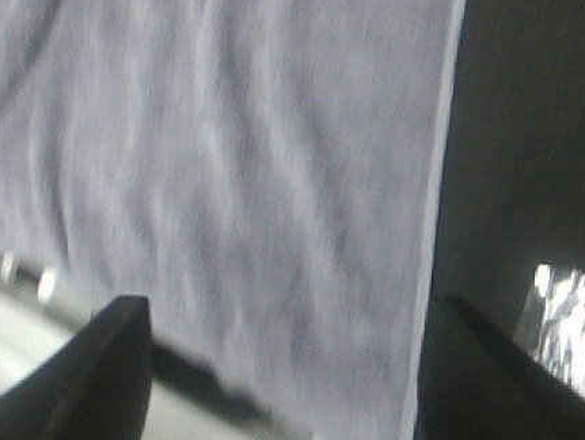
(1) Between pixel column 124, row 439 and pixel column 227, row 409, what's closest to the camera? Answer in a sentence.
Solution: Pixel column 124, row 439 is nearer the lens.
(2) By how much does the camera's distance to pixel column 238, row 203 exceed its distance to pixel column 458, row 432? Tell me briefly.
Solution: 209 mm, approximately.
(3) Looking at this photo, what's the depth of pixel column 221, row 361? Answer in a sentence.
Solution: The depth is 326 mm.
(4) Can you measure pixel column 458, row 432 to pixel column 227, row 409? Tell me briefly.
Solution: About 469 mm, straight-line.
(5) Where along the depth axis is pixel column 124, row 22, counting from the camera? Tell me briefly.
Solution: Depth: 319 mm.
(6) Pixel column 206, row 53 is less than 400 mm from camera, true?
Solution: Yes
